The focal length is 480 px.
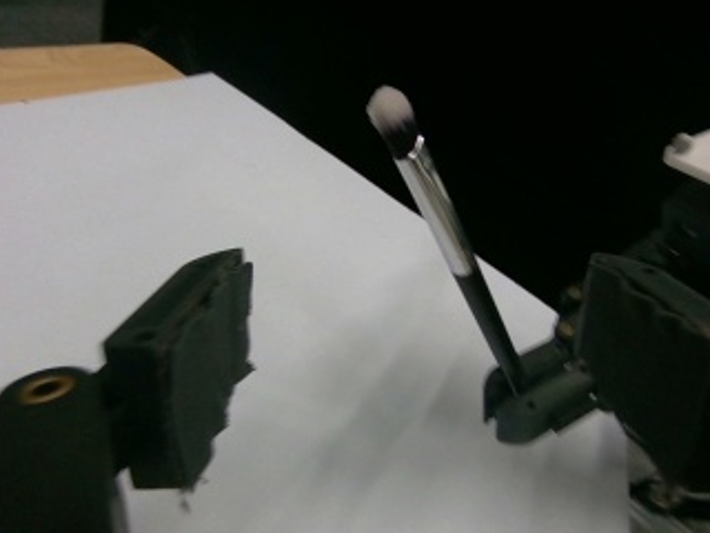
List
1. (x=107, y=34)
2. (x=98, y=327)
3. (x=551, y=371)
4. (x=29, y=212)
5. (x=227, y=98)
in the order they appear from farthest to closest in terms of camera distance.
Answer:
(x=107, y=34) > (x=227, y=98) > (x=29, y=212) > (x=98, y=327) > (x=551, y=371)

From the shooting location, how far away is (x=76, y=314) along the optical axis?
0.804ft

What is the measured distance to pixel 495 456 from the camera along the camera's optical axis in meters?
0.296

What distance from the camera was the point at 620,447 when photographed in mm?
353

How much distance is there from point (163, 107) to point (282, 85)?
906 mm

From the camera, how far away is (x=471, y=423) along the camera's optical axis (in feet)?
1.006

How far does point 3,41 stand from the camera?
1.501m

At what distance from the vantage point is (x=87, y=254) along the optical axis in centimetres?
27.5

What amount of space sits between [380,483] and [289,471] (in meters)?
0.049

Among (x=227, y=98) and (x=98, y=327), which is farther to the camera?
(x=227, y=98)

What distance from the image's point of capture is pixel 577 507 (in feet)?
0.963

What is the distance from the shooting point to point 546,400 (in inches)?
6.79

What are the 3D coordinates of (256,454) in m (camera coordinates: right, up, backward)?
(-0.047, -0.090, -0.232)

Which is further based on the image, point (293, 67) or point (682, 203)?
point (293, 67)

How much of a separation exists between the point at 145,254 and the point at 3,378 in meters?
0.103

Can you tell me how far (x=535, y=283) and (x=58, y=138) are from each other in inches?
41.30

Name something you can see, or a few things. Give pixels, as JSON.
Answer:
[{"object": "brush", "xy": [455, 254]}]

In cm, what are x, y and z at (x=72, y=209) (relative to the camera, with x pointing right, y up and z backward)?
(-17.0, 3.4, -29.3)
